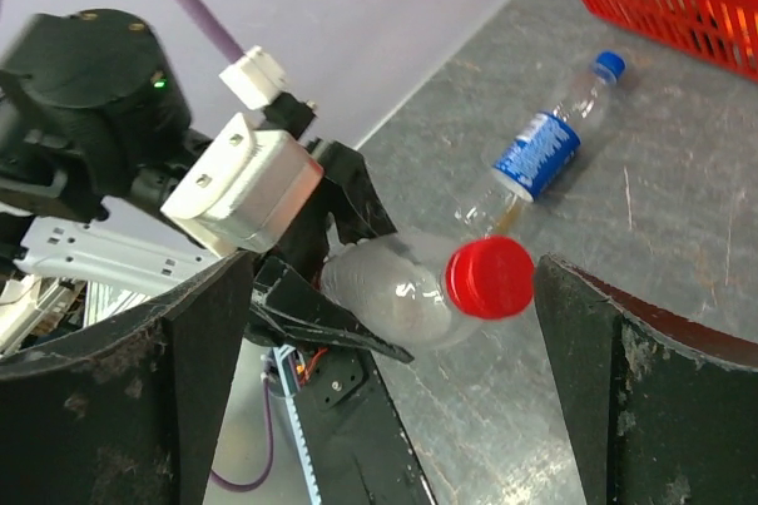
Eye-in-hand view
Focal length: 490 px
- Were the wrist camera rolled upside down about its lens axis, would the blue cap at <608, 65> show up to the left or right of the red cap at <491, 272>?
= left
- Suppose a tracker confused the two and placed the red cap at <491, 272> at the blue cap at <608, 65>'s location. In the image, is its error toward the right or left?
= right
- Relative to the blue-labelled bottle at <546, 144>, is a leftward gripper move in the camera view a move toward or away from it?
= away from
